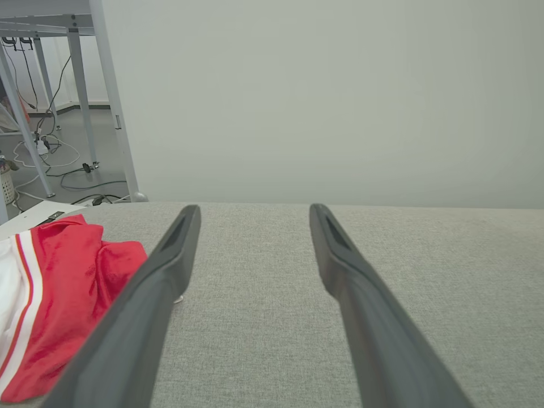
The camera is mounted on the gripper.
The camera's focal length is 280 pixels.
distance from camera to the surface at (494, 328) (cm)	28
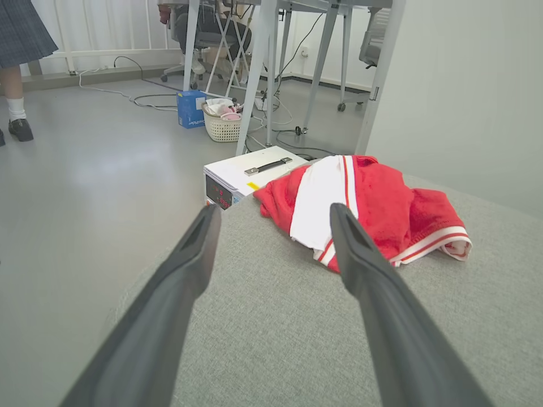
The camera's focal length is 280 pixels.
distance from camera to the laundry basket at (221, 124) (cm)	144
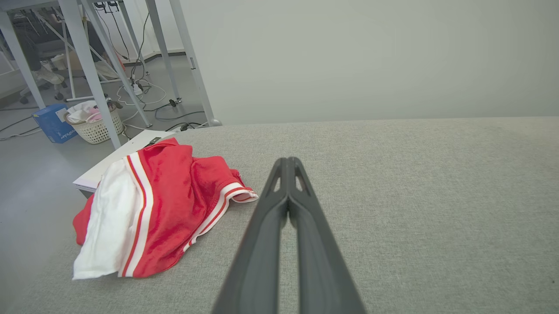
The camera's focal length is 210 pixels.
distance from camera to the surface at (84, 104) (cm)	121
